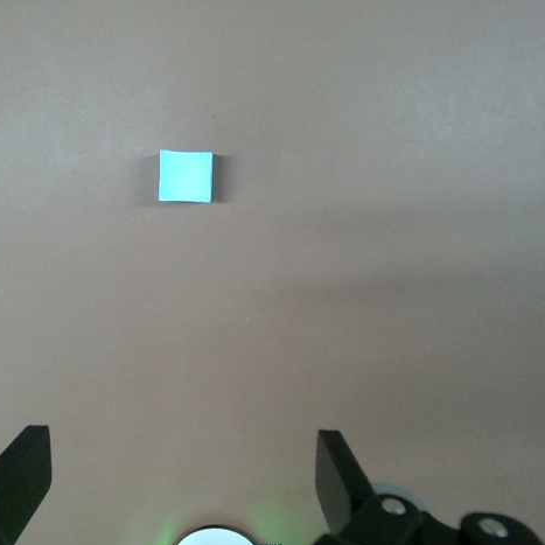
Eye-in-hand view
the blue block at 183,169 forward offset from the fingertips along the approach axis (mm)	382
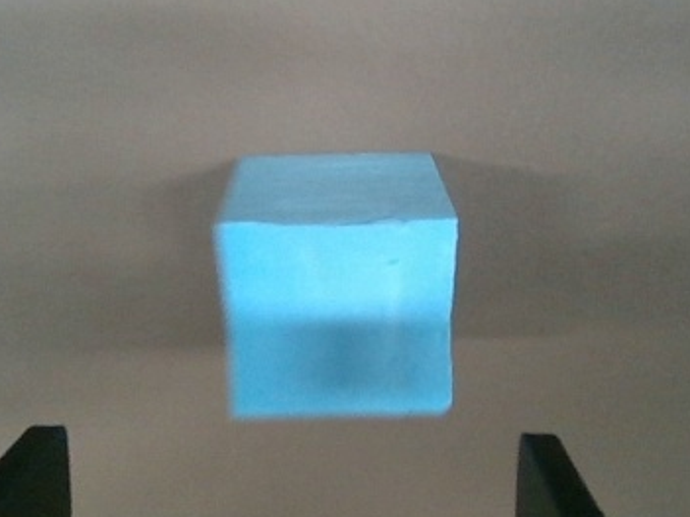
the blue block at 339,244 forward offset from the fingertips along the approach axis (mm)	22
